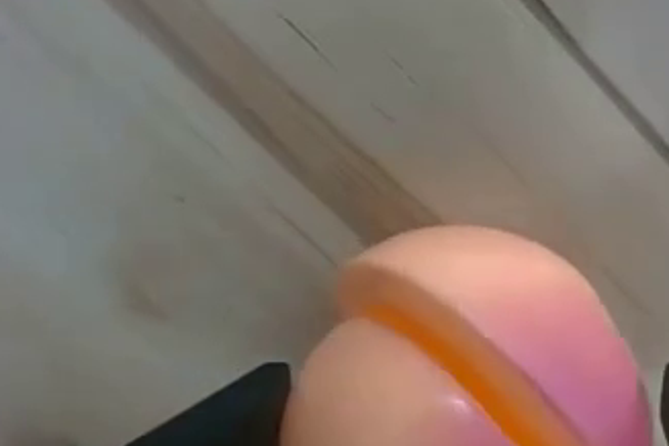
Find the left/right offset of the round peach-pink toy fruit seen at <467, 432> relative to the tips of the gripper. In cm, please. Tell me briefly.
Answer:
0.6 centimetres left or so.
